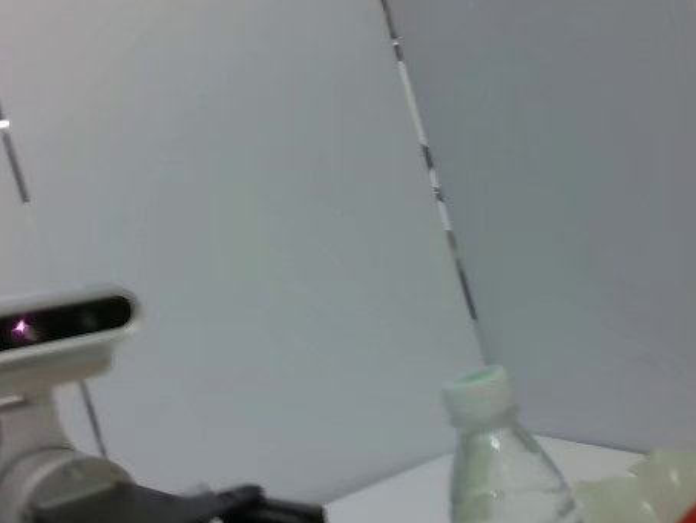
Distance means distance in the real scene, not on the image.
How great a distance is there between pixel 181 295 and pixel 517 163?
343 mm

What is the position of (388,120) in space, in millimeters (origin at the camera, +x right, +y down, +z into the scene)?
(43, -148, 972)

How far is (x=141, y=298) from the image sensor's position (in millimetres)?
887

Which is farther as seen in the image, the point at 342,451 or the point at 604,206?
the point at 342,451

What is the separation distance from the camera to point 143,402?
0.889 meters

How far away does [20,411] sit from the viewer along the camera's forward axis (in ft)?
1.467

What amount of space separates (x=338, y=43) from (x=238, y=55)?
106 millimetres

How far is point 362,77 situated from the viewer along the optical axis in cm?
96.5

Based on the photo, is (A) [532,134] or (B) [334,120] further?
(B) [334,120]

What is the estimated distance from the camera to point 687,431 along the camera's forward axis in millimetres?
753

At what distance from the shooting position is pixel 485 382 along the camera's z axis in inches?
16.21

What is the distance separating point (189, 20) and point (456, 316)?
0.407 m

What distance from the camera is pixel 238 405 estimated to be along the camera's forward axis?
0.915 metres

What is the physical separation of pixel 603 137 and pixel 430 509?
355 mm

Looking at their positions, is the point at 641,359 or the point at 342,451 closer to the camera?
the point at 641,359

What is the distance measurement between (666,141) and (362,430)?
1.426 ft

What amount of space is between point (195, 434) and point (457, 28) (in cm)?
46.3

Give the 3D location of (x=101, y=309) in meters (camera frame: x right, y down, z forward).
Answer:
(-0.119, 0.023, 0.451)

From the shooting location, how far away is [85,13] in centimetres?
87.7

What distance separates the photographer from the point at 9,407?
0.448m

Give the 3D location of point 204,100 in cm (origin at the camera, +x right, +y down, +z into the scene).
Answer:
(-14.0, -15.7, 91.1)
